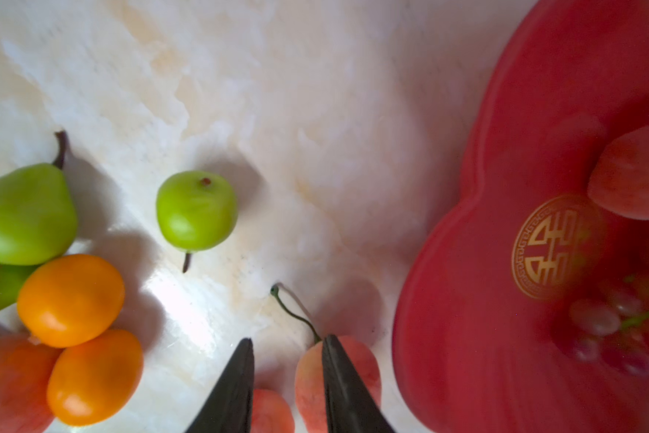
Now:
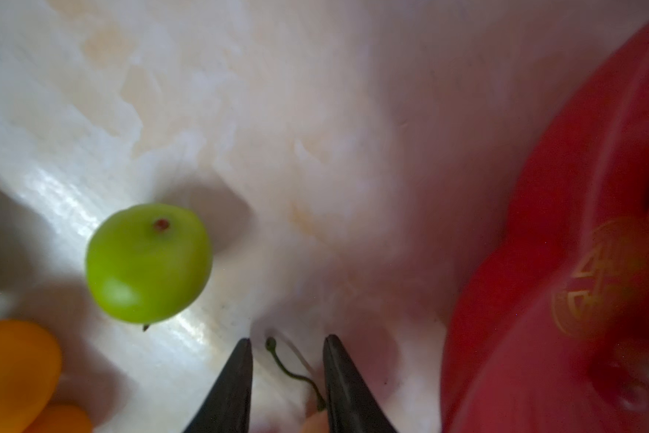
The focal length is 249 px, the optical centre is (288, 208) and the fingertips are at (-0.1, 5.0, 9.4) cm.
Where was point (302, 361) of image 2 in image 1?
[302, 308]
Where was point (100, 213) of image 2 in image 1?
[156, 180]
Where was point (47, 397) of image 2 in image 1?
[114, 315]
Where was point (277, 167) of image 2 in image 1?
[284, 149]
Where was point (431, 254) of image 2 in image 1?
[406, 221]
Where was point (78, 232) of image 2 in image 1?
[141, 193]
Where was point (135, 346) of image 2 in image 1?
[175, 286]
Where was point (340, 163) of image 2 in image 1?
[332, 147]
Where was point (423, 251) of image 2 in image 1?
[400, 218]
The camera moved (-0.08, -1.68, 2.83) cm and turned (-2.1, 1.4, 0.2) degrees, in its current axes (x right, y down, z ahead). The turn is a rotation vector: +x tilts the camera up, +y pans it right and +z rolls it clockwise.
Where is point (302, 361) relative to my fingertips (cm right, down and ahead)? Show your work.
Same point in image 1: (302, 308)
Lens distortion: small
Corrected for the turn = (302, 308) rotated by (2.1, -1.4, -0.2) degrees = (296, 297)
Shift in y = 297 − 361 = -64 px
Pixels from centre = 297 − 208 = 89 px
Depth = (focal length × move down − pixels from centre × move ahead) / shift = (249 × (-1.68) − 89 × 2.83) / (-64) = (-418.32 − 251.87) / (-64) = -670.19 / (-64) = 10.5 cm
Right of the camera ≈ 0.6 cm
Down from the camera ≈ 6.0 cm
From the fingertips = (right, down, depth) − fingertips = (0.6, 6.0, 10.5) − (-0.1, 5.0, 9.4) = (0.7, 1.0, 1.1) cm
Is that point where the fingertips would close? maybe
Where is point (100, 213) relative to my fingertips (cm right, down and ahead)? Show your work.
Same point in image 1: (156, 180)
Lens distortion: small
Corrected for the turn = (156, 180) rotated by (2.1, -1.4, -0.2) degrees = (147, 171)
Shift in x = 147 − 100 = 47 px
Pixels from centre = 147 − 288 = -141 px
Depth = (focal length × move right − pixels from centre × move ahead) / shift = (249 × (-0.08) − (-141) × 2.83) / 47 = (-19.92 − (-399.03)) / 47 = 379.11 / 47 = 8.1 cm
Right of the camera = (x − centre x) × depth / focal length = (100 − 288) × 8.1 / 249 = -6.1 cm
Down from the camera = (y − centre y) × depth / focal length = (213 − 208) × 8.1 / 249 = 0.2 cm
From the fingertips = (right, down, depth) − fingertips = (-6.1, 0.2, 8.1) − (-0.1, 5.0, 9.4) = (-6.0, -4.8, -1.3) cm
Is that point where the fingertips would close? no
